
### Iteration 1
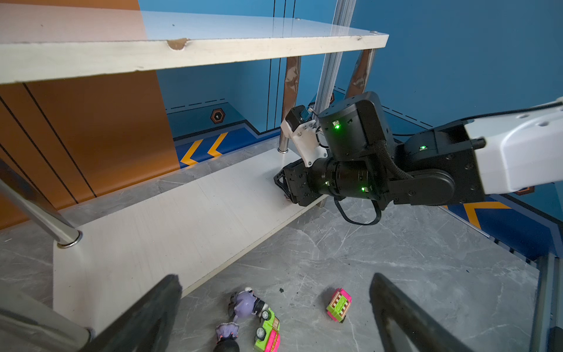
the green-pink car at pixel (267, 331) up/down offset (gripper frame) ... 24 cm down

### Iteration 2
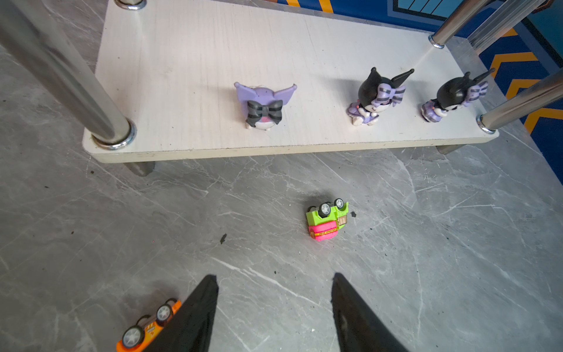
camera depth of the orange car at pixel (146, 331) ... 15 cm

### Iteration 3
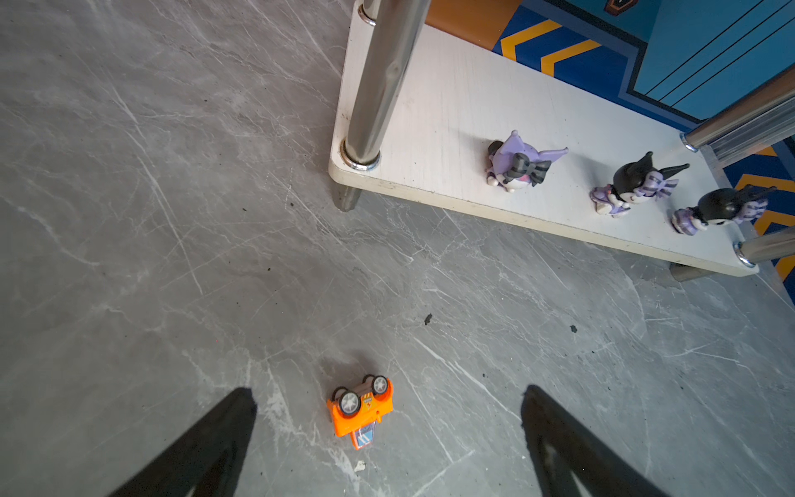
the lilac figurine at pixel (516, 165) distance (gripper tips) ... 17 cm
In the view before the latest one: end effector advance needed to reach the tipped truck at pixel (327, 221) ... 11 cm
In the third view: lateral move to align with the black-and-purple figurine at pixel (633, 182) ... 21 cm right
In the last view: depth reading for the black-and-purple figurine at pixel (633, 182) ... 24 cm
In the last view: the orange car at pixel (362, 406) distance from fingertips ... 10 cm
